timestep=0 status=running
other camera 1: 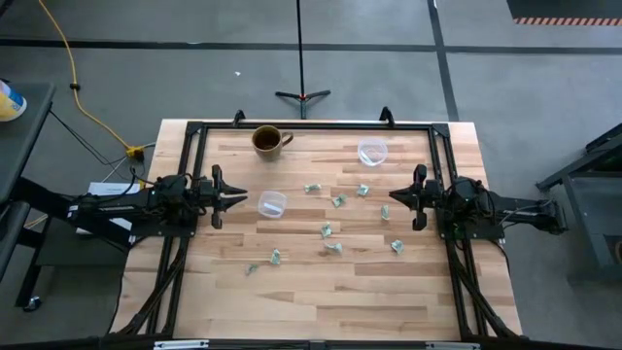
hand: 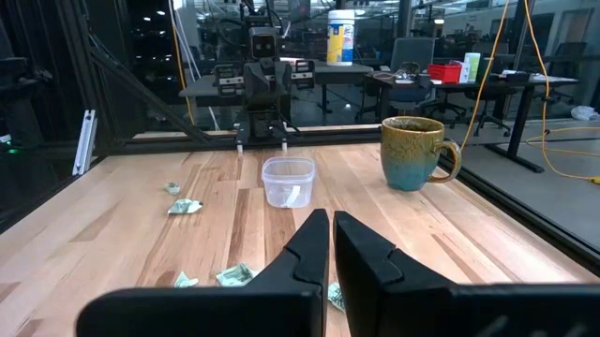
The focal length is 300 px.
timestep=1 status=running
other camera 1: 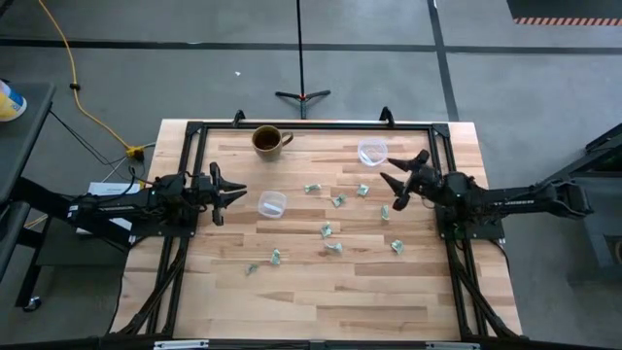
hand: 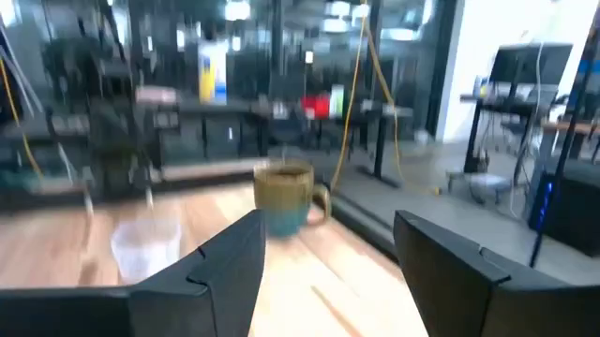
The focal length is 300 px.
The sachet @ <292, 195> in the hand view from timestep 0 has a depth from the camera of 0.46 metres.
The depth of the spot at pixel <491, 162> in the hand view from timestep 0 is 2.87 metres.
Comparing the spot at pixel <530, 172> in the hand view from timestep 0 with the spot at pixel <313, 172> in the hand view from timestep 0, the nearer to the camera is the spot at pixel <313, 172> in the hand view from timestep 0.
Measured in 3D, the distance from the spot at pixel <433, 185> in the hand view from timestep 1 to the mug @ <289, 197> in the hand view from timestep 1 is 3.10 metres.
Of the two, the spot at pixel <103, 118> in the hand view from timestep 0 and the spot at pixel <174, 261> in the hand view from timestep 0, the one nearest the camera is the spot at pixel <174, 261> in the hand view from timestep 0.
